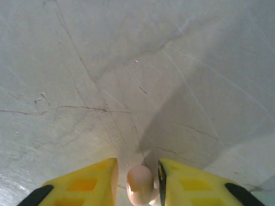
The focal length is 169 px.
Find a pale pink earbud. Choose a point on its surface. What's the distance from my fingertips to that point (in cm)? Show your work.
Where the fingertips would meet: pixel (138, 167), depth ≈ 9.3 cm
Pale pink earbud: pixel (140, 185), depth ≈ 8.8 cm
Forward = object depth - fingertip depth = 8.8 - 9.3 = -0.5 cm
Right of the fingertips ≈ 0.1 cm
Down from the fingertips ≈ 0.8 cm
Straight-line distance = √(forward² + right² + down²) = √((-0.5)² + 0.1² + 0.8²) = 0.9 cm
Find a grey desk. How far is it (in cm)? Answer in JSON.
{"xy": [129, 64], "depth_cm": 8.3}
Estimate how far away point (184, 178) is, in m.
0.07
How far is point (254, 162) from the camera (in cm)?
9.0
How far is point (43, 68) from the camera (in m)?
0.09
